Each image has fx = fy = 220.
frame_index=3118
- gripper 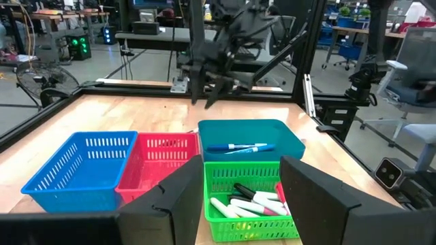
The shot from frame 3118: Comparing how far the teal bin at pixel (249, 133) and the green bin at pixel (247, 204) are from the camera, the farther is the teal bin.
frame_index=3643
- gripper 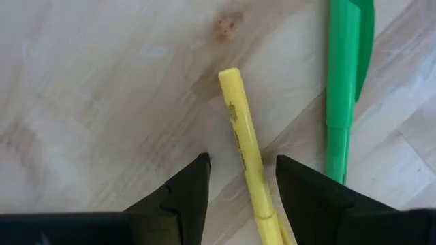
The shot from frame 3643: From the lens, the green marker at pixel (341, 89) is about 9.1cm away.
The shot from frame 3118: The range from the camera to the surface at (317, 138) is 55.8cm.
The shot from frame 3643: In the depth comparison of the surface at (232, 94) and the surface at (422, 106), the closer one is the surface at (232, 94).
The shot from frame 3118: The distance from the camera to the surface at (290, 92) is 81.3cm.
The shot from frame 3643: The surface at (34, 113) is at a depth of 8.4cm.
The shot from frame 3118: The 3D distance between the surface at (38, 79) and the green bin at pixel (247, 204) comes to 260.6cm.
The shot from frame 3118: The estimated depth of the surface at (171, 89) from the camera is 74.3cm.
